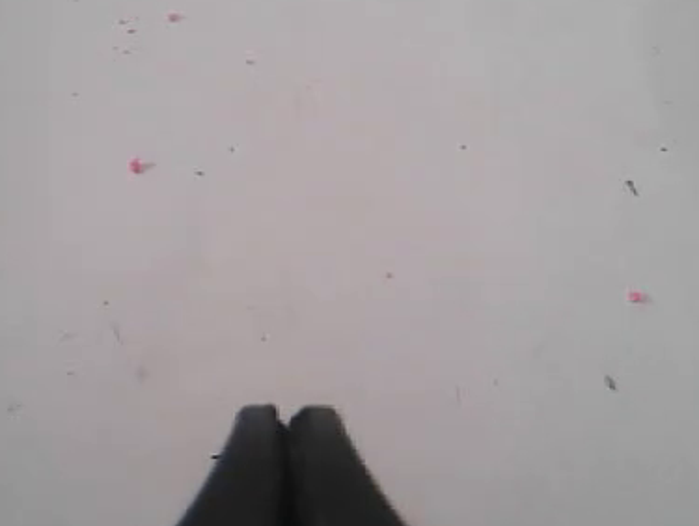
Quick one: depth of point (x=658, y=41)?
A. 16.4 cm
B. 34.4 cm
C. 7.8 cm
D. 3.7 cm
B. 34.4 cm

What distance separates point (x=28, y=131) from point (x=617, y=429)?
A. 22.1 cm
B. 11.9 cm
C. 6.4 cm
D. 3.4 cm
A. 22.1 cm

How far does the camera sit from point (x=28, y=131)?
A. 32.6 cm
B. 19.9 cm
A. 32.6 cm

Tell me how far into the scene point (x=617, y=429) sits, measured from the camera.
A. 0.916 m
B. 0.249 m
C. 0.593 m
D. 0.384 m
B. 0.249 m

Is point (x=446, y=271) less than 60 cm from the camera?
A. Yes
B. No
A. Yes

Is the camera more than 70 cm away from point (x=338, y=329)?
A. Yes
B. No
B. No

